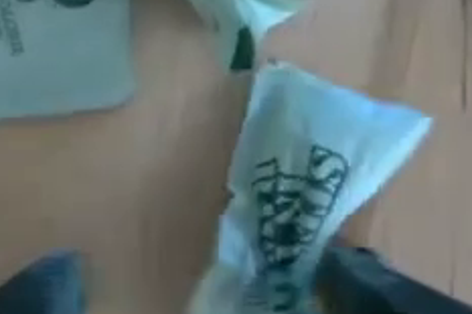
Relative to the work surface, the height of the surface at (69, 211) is zero millimetres.
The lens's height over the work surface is one hundred three millimetres.
